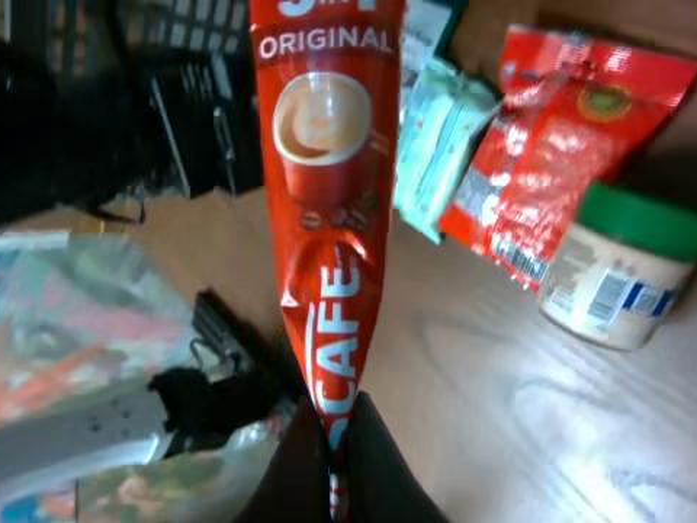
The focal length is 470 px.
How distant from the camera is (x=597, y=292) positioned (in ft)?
0.870

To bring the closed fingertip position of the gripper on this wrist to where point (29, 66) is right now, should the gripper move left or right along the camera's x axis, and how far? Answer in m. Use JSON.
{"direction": "left", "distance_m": 0.137}

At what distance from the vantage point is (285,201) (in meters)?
0.079

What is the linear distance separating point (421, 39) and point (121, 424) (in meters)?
0.436

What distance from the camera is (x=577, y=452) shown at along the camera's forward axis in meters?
0.346

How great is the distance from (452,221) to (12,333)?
933 mm

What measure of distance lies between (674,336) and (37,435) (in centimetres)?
48.4

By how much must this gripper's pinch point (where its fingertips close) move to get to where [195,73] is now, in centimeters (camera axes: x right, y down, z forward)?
(-6.6, -12.1, 11.8)

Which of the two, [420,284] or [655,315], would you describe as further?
[420,284]

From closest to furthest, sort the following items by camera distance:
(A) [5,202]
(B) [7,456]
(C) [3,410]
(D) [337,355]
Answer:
1. (D) [337,355]
2. (A) [5,202]
3. (B) [7,456]
4. (C) [3,410]

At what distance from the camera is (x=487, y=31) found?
0.365 m

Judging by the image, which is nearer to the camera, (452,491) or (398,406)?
(452,491)

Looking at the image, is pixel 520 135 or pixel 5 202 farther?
pixel 520 135

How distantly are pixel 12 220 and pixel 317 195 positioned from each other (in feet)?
0.664

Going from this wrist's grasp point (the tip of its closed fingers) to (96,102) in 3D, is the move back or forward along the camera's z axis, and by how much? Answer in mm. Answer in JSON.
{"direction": "forward", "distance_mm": 120}

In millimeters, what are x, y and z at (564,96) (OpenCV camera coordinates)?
(136, -104, 303)

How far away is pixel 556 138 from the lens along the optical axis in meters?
0.303

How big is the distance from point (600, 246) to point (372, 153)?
226mm

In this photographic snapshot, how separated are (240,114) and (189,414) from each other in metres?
0.359

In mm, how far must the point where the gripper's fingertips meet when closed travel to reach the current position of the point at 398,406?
386

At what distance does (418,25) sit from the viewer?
1.290 ft

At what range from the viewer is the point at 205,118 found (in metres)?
0.222

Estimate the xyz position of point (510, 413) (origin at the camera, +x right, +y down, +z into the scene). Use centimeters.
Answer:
(12.8, 12.0, 38.0)

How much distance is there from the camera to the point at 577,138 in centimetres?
29.7

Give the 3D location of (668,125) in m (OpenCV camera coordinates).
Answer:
(0.193, -0.082, 0.291)

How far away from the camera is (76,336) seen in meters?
0.991

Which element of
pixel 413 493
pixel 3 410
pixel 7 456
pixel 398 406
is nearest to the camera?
pixel 413 493
